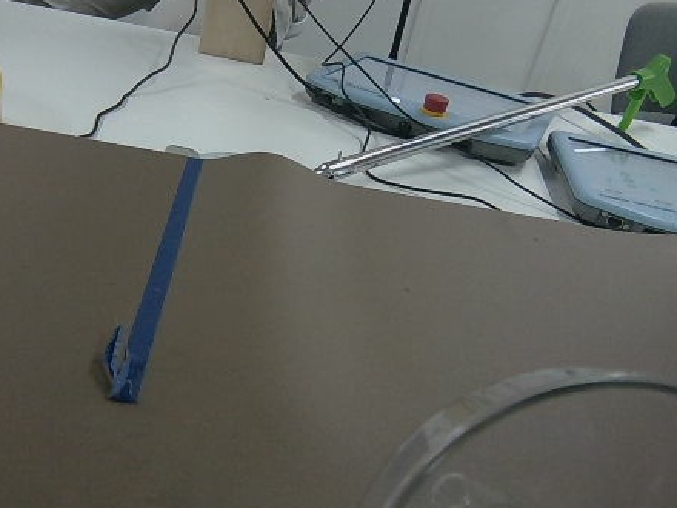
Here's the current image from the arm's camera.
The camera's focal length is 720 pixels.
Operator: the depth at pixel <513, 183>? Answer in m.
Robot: 0.807 m
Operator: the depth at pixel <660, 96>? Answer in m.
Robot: 1.081 m
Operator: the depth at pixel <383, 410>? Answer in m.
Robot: 0.282 m
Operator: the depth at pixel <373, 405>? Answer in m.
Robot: 0.283 m
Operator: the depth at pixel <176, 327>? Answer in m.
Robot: 0.297 m
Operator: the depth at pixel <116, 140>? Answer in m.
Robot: 0.697 m
